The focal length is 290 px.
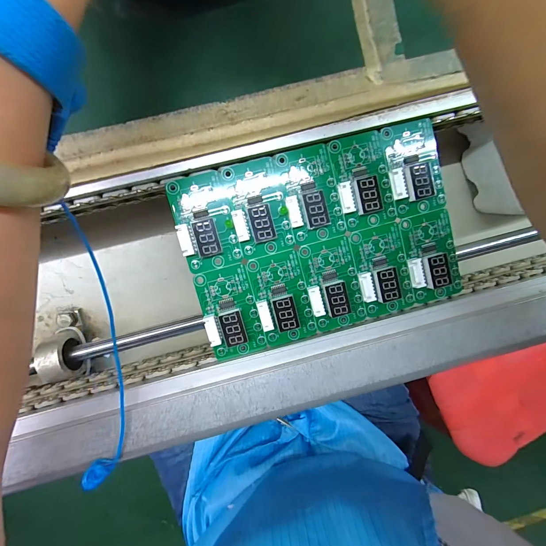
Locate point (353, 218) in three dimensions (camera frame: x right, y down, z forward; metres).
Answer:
(0.055, -0.037, 0.195)

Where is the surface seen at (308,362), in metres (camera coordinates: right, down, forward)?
(0.024, 0.060, 0.192)

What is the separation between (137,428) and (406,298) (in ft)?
0.668

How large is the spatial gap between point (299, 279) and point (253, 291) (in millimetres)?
33

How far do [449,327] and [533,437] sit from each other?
1.954 ft

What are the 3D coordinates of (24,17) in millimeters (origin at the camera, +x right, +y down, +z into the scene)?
(-65, -67, 75)

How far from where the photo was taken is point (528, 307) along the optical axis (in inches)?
7.98

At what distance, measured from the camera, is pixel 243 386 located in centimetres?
19.0

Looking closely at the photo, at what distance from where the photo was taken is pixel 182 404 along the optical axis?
18.8 cm

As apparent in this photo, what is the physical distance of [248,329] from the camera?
0.650ft

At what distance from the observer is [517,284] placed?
21.0 cm

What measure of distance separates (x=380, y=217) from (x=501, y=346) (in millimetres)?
126

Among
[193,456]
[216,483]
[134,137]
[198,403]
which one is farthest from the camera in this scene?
[193,456]

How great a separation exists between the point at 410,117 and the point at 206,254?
0.531ft

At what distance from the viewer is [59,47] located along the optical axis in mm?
86

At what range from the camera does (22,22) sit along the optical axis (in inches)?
2.95

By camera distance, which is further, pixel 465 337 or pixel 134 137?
pixel 465 337

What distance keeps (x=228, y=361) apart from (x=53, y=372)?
166 mm

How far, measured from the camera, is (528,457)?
0.586 metres

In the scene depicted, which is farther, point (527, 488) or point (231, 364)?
point (527, 488)

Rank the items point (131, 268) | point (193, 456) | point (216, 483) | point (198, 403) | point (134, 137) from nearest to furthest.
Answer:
point (134, 137) < point (198, 403) < point (131, 268) < point (216, 483) < point (193, 456)

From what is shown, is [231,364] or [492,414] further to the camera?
[492,414]

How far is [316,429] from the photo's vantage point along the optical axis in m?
0.333
